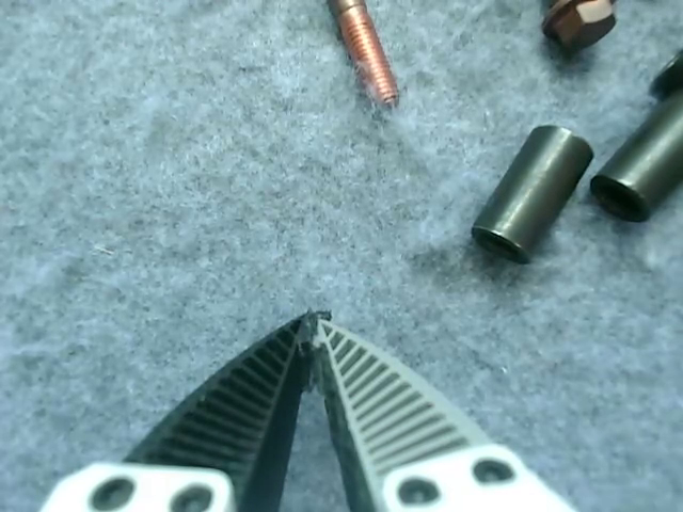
distance camera the spot at pixel (381, 54)
Options: 4.8 cm | 8.2 cm | 14.1 cm | 2.8 cm
-> 14.1 cm
The spot at pixel (381, 54) from the spot at pixel (614, 204), distance?
Options: 7.9 cm | 5.4 cm
-> 7.9 cm
Is the spot at pixel (363, 317) further back in the scene than the spot at pixel (406, 472)?
Options: Yes | No
-> Yes
Could you work out the distance between the spot at pixel (488, 367) and the spot at pixel (406, 472)?
Options: 6.8 cm | 3.9 cm | 11.8 cm
-> 6.8 cm
what is distance of the spot at pixel (402, 356) to the camera
Options: 13.8 cm | 21.8 cm | 8.7 cm | 5.5 cm
-> 13.8 cm
depth from camera for the spot at pixel (488, 367)
Options: 6.4 cm | 1.4 cm | 3.0 cm | 13.6 cm
-> 13.6 cm
